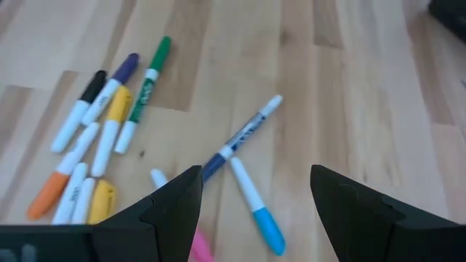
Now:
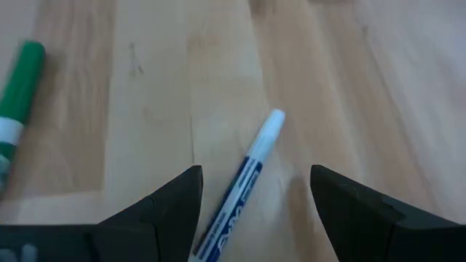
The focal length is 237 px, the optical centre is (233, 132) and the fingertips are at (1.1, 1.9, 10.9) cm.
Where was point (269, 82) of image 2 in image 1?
[279, 81]
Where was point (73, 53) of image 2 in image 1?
[182, 47]
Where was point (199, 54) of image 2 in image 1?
[244, 59]
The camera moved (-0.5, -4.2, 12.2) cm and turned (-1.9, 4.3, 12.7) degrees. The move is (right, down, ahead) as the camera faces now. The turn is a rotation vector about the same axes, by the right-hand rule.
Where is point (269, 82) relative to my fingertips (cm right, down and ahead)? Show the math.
In image 1: (279, 81)
Lens distortion: small
Corrected for the turn = (279, 81) rotated by (1.9, -4.3, -12.7) degrees = (248, 66)
Shift in x = 248 - 269 = -21 px
Pixels from centre = 248 - 233 = 15 px
Depth = (focal length * move right - pixels from centre * move ahead) / shift = (237 * (-0.5) - 15 * 12.2) / (-21) = (-118.5 - 183) / (-21) = -301.5 / (-21) = 14.4 cm
Right of the camera = (x - centre x) * depth / focal length = (269 - 233) * 14.4 / 237 = 2.2 cm
Down from the camera = (y - centre y) * depth / focal length = (82 - 132) * 14.4 / 237 = -3.0 cm
Offset = (right, down, depth) - fingertips = (2.2, -3.0, 14.4) - (1.1, 1.9, 10.9) = (1.1, -4.9, 3.5) cm
If I closed now, would that point be between the fingertips? no
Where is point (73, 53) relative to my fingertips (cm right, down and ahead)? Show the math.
In image 1: (182, 47)
Lens distortion: small
Corrected for the turn = (182, 47) rotated by (1.9, -4.3, -12.7) degrees = (143, 52)
Shift in x = 143 - 73 = 70 px
Pixels from centre = 143 - 233 = -90 px
Depth = (focal length * move right - pixels from centre * move ahead) / shift = (237 * (-0.5) - (-90) * 12.2) / 70 = (-118.5 - (-1098)) / 70 = 979.5 / 70 = 14.0 cm
Right of the camera ~ -9.6 cm
Down from the camera ~ -4.7 cm
Offset = (right, down, depth) - fingertips = (-9.6, -4.7, 14.0) - (1.1, 1.9, 10.9) = (-10.7, -6.6, 3.1) cm
If I closed now, would that point be between the fingertips? no
